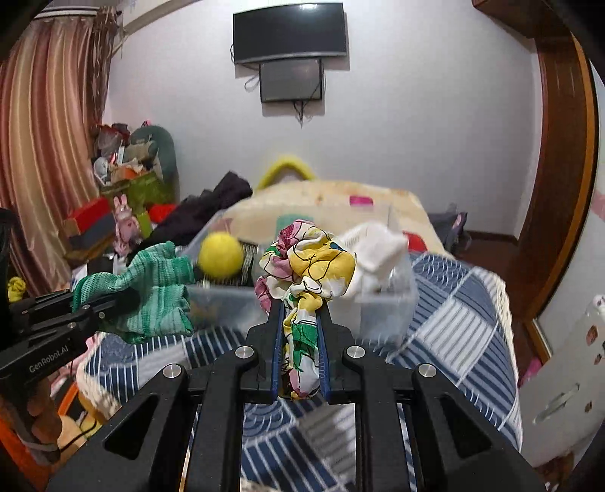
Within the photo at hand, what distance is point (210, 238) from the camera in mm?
236

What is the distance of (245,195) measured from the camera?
0.88 metres

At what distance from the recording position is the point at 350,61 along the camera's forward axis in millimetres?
1086

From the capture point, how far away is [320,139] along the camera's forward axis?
1418 mm

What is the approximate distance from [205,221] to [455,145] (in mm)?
1652

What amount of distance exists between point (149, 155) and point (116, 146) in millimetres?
411

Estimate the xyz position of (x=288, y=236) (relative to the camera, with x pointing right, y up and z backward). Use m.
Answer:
(-0.004, 0.009, -0.137)

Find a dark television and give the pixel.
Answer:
(289,32)

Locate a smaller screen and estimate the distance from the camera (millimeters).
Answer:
(291, 80), 1158 millimeters

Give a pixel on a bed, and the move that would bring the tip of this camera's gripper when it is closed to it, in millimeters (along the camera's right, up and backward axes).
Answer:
(453, 302), offset (184, -24, -96)

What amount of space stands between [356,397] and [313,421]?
137mm

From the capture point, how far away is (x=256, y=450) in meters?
0.14

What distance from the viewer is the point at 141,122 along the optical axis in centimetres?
142.2

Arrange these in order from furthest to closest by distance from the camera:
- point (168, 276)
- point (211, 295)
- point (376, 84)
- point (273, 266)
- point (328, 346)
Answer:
point (376, 84) → point (211, 295) → point (168, 276) → point (273, 266) → point (328, 346)

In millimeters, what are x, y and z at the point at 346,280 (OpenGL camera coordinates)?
(26, -15, -119)

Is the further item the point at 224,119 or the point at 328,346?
the point at 224,119

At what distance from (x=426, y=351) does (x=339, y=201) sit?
641mm

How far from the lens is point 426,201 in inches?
60.18

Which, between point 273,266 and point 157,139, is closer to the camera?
point 273,266

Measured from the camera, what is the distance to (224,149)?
152.9 centimetres
